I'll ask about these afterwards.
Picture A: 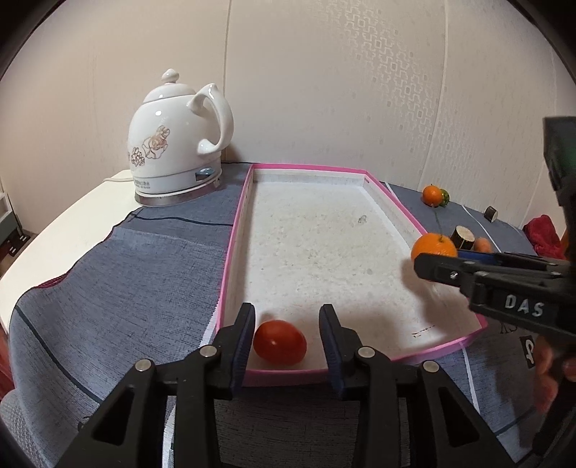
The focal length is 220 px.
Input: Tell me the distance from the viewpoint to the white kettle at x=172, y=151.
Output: 23.0 cm
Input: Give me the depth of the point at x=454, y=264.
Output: 10.7 cm
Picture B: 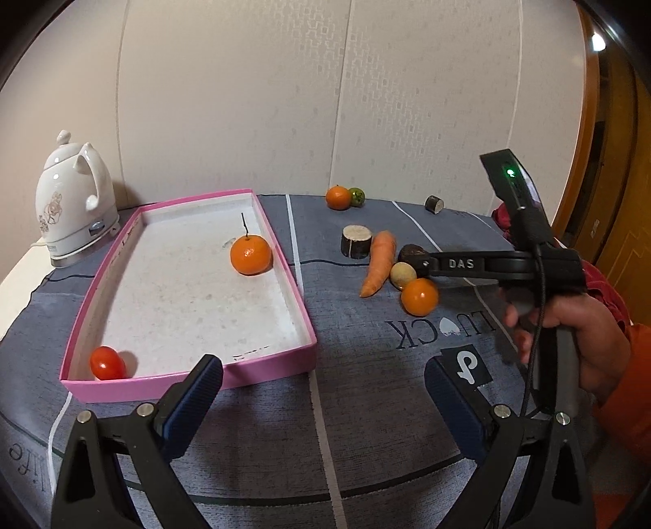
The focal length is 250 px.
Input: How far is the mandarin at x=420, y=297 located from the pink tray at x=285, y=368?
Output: 12.5 cm
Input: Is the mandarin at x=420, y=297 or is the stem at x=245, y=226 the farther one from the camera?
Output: The stem
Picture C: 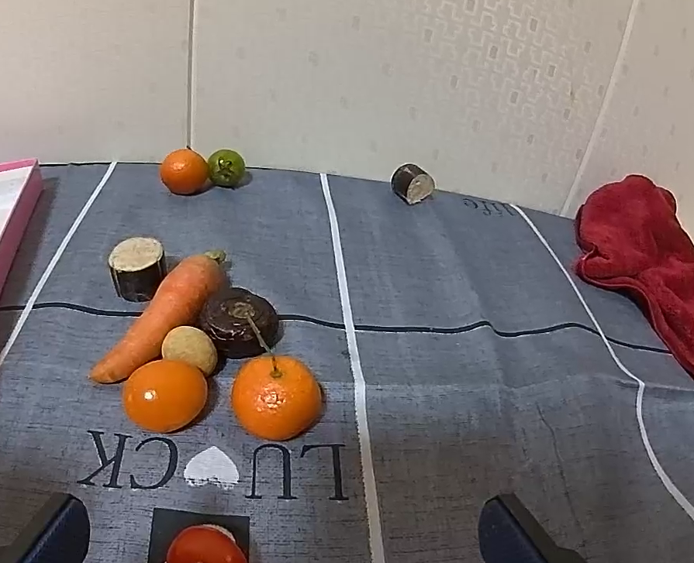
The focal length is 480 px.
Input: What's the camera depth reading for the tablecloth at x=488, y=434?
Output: 23.3 cm
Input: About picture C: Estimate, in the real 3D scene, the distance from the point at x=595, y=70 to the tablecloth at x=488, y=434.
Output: 37.3 cm
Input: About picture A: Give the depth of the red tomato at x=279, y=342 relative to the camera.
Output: 11.0 cm
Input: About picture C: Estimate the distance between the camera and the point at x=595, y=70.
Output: 39.1 cm
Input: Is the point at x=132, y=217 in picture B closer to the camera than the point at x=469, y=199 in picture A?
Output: Yep
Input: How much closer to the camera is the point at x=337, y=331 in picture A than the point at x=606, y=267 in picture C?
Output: 28.7 cm
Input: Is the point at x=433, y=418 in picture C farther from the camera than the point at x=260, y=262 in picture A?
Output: Yep
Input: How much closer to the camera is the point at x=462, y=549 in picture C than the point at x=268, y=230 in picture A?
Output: 4.8 cm
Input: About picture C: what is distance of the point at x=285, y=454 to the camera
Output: 20.5 cm
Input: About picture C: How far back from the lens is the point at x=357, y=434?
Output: 22.1 cm
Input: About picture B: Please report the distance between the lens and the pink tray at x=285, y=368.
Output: 14.5 cm
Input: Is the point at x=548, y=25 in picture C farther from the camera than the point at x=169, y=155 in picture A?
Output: Yep
